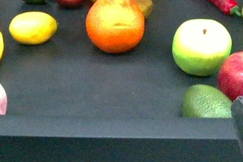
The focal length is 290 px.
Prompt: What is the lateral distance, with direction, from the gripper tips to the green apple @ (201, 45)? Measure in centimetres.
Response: 15.2 cm to the right

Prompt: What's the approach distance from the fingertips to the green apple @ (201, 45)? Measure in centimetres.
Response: approx. 27.6 cm

